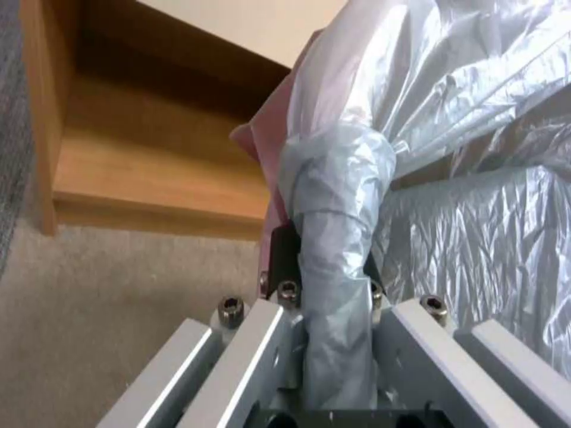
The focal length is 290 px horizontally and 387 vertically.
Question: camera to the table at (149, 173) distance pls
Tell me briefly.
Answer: Roughly 45.0 centimetres from the viewpoint.

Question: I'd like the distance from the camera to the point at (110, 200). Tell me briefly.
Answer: I'd say 40.2 centimetres.

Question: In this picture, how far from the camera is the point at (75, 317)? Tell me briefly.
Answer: The camera is 37.2 centimetres from the point at (75, 317).

